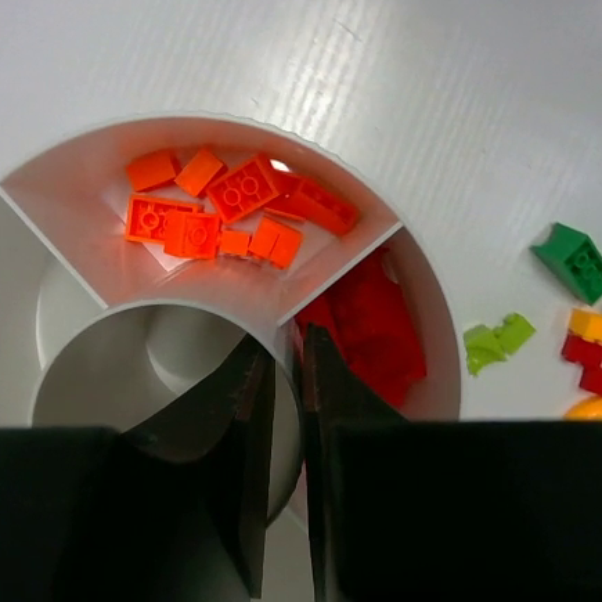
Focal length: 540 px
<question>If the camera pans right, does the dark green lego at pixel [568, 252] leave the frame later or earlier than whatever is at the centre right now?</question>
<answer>later</answer>
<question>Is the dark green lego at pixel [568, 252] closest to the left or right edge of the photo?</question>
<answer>right</answer>
